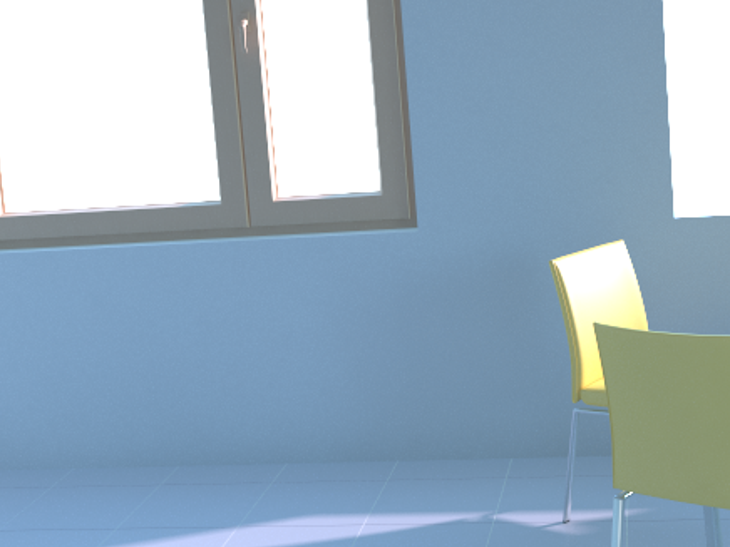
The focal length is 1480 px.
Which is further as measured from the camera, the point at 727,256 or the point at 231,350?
the point at 231,350

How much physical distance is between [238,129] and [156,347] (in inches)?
28.9

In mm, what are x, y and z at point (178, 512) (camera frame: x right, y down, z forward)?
(-534, 684, 4284)

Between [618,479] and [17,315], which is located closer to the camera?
[618,479]

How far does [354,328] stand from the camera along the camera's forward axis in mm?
4559

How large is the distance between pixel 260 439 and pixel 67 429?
0.64 metres

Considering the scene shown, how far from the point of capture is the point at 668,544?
372cm

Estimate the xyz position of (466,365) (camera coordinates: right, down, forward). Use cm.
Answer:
(31, 28, 452)

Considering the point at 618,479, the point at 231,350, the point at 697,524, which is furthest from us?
the point at 231,350

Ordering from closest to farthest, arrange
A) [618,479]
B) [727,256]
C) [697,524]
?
[618,479]
[697,524]
[727,256]

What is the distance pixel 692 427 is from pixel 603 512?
108 centimetres

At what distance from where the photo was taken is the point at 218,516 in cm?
423

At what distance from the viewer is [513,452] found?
4535mm

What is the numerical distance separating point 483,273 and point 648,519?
0.93 meters

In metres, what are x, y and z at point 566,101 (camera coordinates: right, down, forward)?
(0.59, -0.50, 4.32)

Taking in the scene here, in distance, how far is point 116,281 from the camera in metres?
4.67

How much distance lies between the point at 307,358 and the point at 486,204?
738 millimetres

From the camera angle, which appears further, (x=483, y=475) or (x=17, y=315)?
(x=17, y=315)

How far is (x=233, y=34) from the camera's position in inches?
179

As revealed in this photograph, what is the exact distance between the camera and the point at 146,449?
4.76m

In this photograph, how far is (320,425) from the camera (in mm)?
4634

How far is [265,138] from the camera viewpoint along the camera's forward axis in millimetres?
4561

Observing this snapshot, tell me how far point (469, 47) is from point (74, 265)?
142 cm
